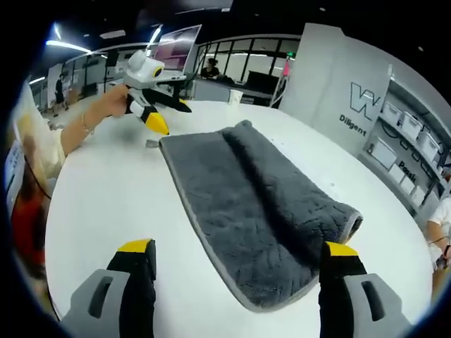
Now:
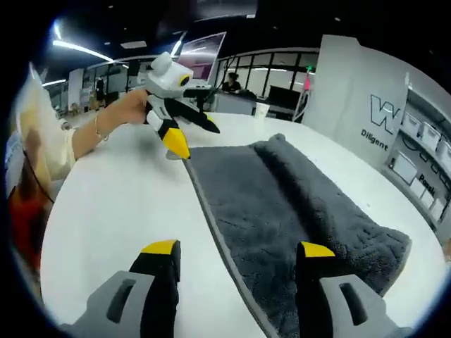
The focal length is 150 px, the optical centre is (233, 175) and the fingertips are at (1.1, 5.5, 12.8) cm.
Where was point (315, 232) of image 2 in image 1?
[267, 203]
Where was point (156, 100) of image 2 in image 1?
[135, 92]
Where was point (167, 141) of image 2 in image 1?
[149, 123]
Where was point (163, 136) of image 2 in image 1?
[146, 120]
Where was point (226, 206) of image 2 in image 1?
[198, 190]
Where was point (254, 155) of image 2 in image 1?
[222, 141]
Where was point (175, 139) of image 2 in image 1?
[156, 121]
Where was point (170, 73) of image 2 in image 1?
[145, 68]
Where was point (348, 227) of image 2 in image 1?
[299, 200]
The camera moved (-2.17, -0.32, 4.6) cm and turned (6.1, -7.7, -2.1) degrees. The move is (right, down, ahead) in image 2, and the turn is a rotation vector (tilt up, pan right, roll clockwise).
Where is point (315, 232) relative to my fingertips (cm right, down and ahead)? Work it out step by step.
In image 1: (267, 203)
Lens distortion: too large to triangulate
Depth ≈ 14.4 cm
Right of the camera ≈ 9.4 cm
Down from the camera ≈ 6.5 cm
Offset = (right, down, depth) - fingertips = (9.4, 6.5, 14.4) - (1.1, 5.5, 12.8) = (8.3, 1.0, 1.6) cm
Would closing now pinch that exact spot? no
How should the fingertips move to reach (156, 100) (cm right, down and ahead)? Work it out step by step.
In image 1: (135, 92)
Lens distortion: too large to triangulate
Depth ≈ 20.0 cm
Right of the camera ≈ -12.8 cm
Down from the camera ≈ -12.5 cm
Offset = (right, down, depth) - fingertips = (-12.8, -12.5, 20.0) - (1.1, 5.5, 12.8) = (-13.9, -18.0, 7.2) cm
Would closing now pinch that exact spot? no
